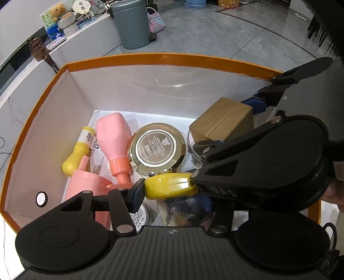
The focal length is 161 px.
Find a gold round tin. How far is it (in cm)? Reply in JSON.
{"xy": [158, 149], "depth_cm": 19.3}
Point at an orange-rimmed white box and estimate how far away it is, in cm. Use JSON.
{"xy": [167, 58], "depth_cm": 15.4}
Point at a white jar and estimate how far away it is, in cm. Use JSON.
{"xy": [142, 215], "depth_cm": 15.6}
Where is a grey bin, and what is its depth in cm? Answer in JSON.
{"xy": [131, 23], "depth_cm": 86.6}
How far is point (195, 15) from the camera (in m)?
1.35
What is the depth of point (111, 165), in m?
0.19
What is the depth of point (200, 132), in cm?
15.0
